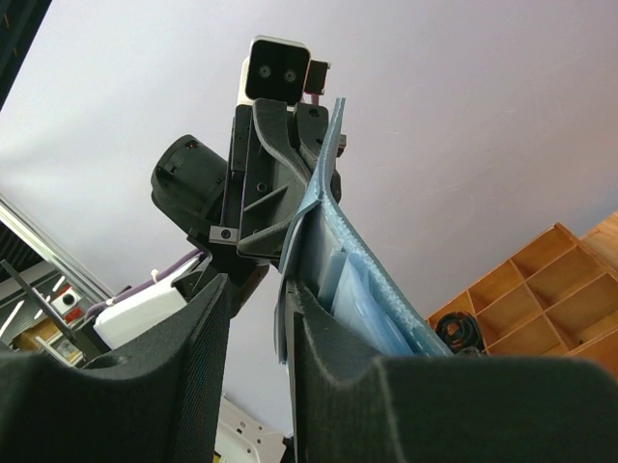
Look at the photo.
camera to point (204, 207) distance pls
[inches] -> Around 13.1 inches
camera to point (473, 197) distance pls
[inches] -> Around 28.4 inches
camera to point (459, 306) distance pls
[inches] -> Around 28.0 inches
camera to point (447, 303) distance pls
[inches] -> Around 29.3 inches
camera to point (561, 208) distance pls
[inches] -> Around 27.8 inches
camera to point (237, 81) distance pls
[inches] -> Around 28.2 inches
